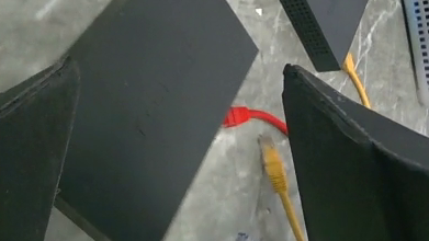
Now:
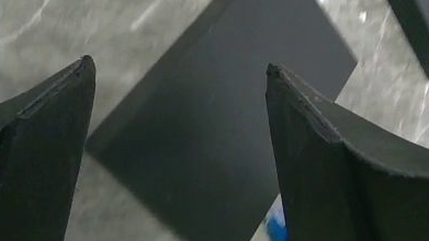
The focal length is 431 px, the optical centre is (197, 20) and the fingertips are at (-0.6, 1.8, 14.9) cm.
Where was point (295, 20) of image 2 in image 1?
[201, 9]
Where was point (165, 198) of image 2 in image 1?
[82, 188]
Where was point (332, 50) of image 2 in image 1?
[237, 41]
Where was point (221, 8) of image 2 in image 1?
out of view
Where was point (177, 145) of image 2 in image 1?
[91, 134]
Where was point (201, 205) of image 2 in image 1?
[118, 196]
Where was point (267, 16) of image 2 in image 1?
[174, 5]
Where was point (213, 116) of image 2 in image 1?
[128, 105]
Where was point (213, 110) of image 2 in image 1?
[127, 99]
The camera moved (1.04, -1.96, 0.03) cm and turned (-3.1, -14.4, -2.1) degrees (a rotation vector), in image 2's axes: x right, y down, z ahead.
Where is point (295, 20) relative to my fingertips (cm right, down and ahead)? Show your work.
In image 1: (201, 9)
Lens distortion: small
Without the rotation = (201, 9) rotated by (3.1, 14.4, 2.1) degrees = (313, -13)
Parallax in y = -13 - 20 = -33 px
Pixels from centre = -13 - 20 = -33 px
Depth = (focal length · move down - pixels from centre · move ahead) / parallax = (431 · (-1.96) - (-33) · 0.03) / (-33) = (-844.76 - (-0.99)) / (-33) = -843.77 / (-33) = 25.6 cm
Right of the camera = (x - centre x) · depth / focal length = (295 - 197) · 25.6 / 431 = 5.8 cm
Down from the camera = (y - centre y) · depth / focal length = (20 - 20) · 25.6 / 431 = 0.0 cm
From the fingertips = (right, down, depth) - fingertips = (5.8, 0.0, 25.6) - (-0.6, 1.8, 14.9) = (6.4, -1.8, 10.7) cm
Between the fingers? no
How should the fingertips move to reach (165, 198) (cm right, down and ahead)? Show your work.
In image 1: (82, 188)
Lens distortion: small
Without the rotation = (82, 188) rotated by (3.1, 14.4, 2.1) degrees = (189, 154)
Parallax in y = 154 - 198 = -44 px
Pixels from centre = 154 - 20 = 134 px
Depth = (focal length · move down - pixels from centre · move ahead) / parallax = (431 · (-1.96) - 134 · 0.03) / (-44) = (-844.76 - 4.02) / (-44) = -848.78 / (-44) = 19.3 cm
Right of the camera = (x - centre x) · depth / focal length = (165 - 197) · 19.3 / 431 = -1.4 cm
Down from the camera = (y - centre y) · depth / focal length = (198 - 20) · 19.3 / 431 = 8.0 cm
From the fingertips = (right, down, depth) - fingertips = (-1.4, 8.0, 19.3) - (-0.6, 1.8, 14.9) = (-0.8, 6.2, 4.4) cm
Between the fingers? no
